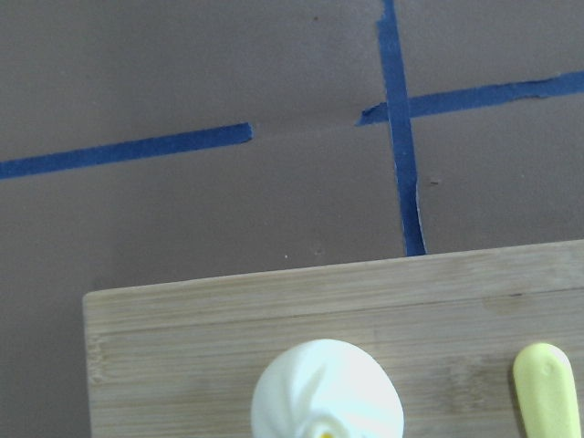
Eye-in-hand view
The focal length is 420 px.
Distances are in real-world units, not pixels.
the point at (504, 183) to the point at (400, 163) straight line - 48 mm
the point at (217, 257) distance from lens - 209 mm
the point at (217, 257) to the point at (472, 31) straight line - 164 mm
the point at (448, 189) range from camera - 197 mm
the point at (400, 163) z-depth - 200 mm
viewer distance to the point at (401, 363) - 178 mm
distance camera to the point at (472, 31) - 199 mm
